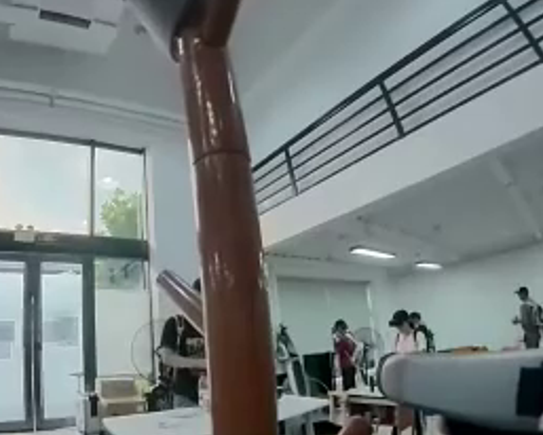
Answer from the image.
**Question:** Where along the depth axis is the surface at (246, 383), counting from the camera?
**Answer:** 0.13 m

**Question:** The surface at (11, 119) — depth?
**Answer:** 3.52 m

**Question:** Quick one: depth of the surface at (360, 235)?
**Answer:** 4.89 m

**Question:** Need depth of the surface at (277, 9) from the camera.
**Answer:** 4.15 m

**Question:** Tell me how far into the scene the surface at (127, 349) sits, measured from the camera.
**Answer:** 3.67 m

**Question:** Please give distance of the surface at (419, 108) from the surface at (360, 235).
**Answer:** 2.11 m

